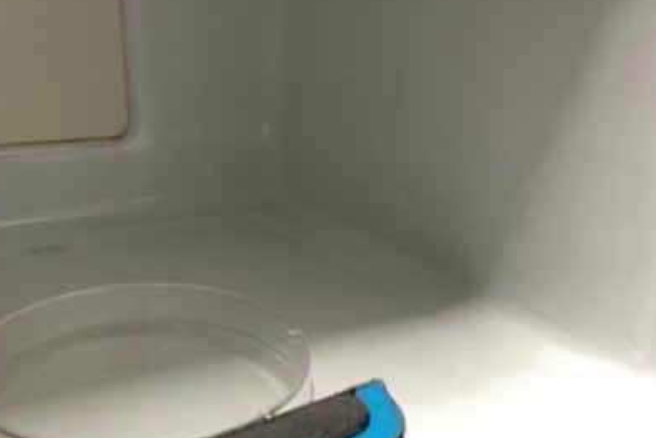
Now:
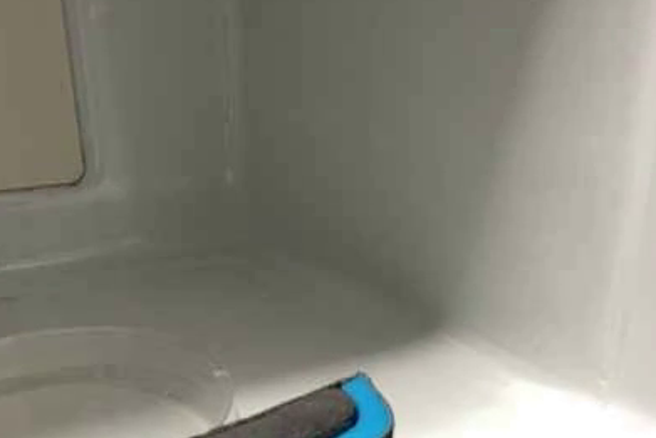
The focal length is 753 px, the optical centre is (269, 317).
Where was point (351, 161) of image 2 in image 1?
[398, 131]
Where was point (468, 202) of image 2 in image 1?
[518, 179]
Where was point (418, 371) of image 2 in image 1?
[460, 335]
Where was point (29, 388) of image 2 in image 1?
[98, 337]
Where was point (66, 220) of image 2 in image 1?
[110, 172]
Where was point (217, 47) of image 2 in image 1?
[263, 7]
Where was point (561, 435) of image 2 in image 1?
[596, 400]
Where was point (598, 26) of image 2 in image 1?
out of view
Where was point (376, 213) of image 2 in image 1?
[420, 183]
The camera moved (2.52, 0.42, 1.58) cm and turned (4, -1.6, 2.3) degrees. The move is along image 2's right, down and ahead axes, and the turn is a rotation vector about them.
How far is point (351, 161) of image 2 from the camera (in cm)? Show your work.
In image 1: (398, 131)
Lens distortion: small
Without the rotation = (398, 131) rotated by (-4, 1.6, -2.3) degrees = (411, 180)
Disparity in x = 411 - 351 = 60 px
Pixels from centre = 411 - 269 = 142 px
Depth = (focal length × move right - pixels from centre × move ahead) / disparity = (753 × 2.52 - 142 × 1.58) / 60 = (1897.56 - 224.36) / 60 = 1673.2 / 60 = 27.9 cm
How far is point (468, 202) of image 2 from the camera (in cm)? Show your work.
In image 1: (518, 179)
Lens distortion: small
Without the rotation = (518, 179) rotated by (-4, 1.6, -2.3) degrees = (534, 221)
Disparity in x = 534 - 468 = 66 px
Pixels from centre = 534 - 269 = 265 px
Depth = (focal length × move right - pixels from centre × move ahead) / disparity = (753 × 2.52 - 265 × 1.58) / 66 = (1897.56 - 418.7) / 66 = 1478.86 / 66 = 22.4 cm
